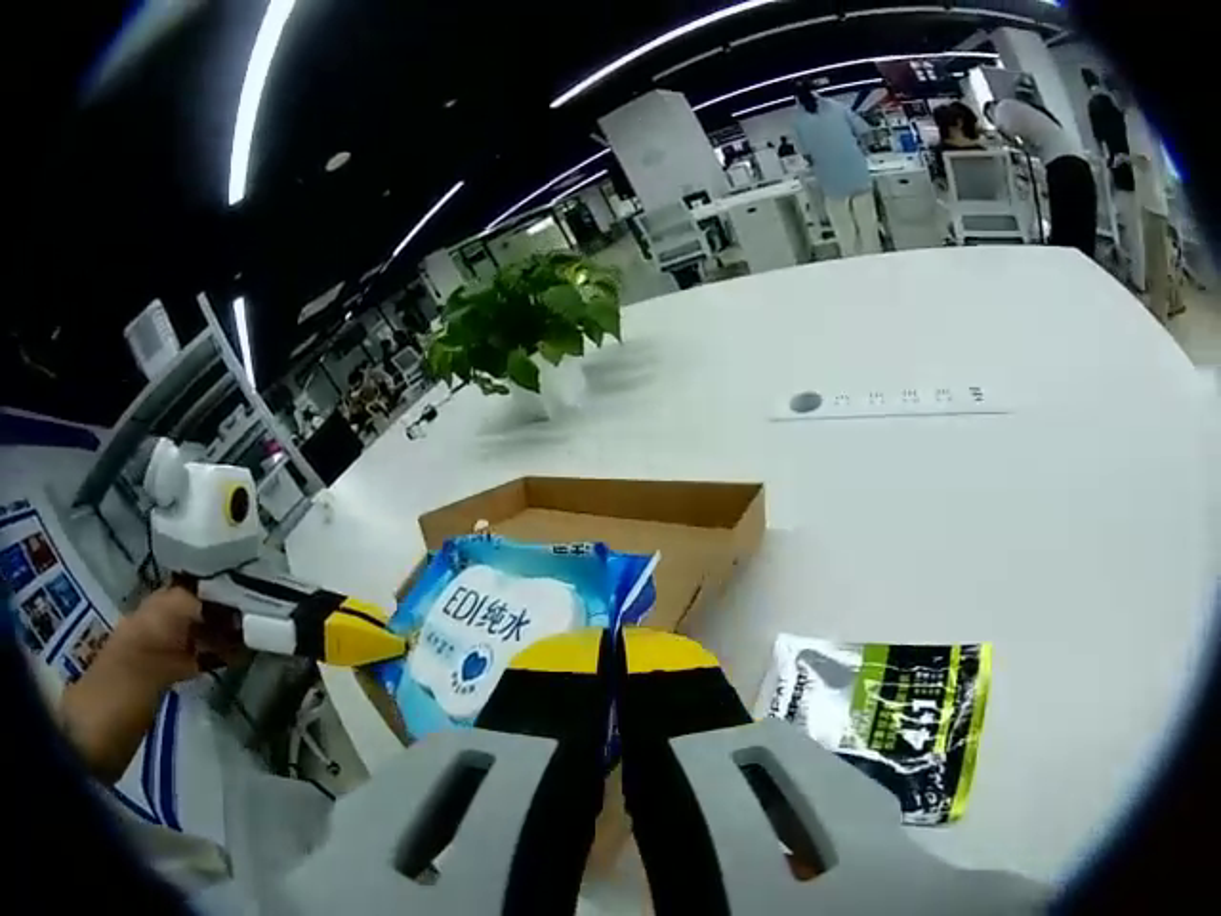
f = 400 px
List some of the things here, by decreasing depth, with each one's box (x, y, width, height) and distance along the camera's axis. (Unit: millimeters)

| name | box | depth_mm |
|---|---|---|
| white office chair | [391, 347, 34, 58] | 4914 |
| white office chair | [639, 202, 73, 86] | 2964 |
| white cabinet | [725, 195, 84, 78] | 2494 |
| green potted plant | [425, 252, 197, 143] | 613 |
| brown cardboard box | [364, 477, 401, 393] | 334 |

